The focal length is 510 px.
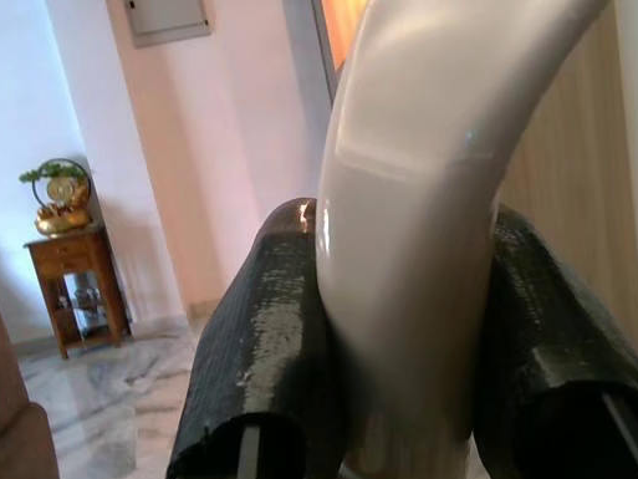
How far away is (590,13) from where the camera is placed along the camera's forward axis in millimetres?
77

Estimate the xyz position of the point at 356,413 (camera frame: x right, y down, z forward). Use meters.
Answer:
(0.005, 0.023, 0.067)

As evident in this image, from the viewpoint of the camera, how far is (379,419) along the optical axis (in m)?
0.07

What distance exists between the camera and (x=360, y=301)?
0.201ft

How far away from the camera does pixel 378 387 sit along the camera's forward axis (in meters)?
0.06

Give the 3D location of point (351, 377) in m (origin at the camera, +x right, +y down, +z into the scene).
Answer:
(0.004, 0.018, 0.065)

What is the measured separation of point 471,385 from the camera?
66 mm

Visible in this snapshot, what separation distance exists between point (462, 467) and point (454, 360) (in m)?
0.02

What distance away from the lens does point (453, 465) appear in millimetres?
70

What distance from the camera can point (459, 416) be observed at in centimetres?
6.7

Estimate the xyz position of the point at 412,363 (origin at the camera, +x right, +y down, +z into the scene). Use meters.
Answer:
(0.012, 0.015, 0.062)

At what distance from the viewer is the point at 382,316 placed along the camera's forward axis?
61 millimetres

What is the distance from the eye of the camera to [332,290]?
0.06 metres
